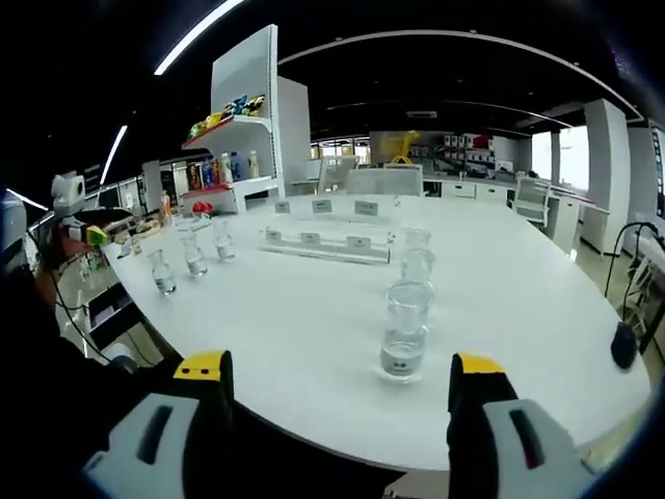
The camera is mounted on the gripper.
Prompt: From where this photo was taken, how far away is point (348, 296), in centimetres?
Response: Approx. 33.2 centimetres.

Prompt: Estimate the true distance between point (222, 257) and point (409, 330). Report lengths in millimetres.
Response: Approx. 478 millimetres.

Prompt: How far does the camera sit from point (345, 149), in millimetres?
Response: Approx. 5359 millimetres.

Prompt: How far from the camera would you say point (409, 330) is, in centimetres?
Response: Approx. 17.3 centimetres.

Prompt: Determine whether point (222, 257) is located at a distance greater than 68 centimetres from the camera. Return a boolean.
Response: False

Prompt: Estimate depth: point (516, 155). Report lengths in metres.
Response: Approx. 3.722 metres.

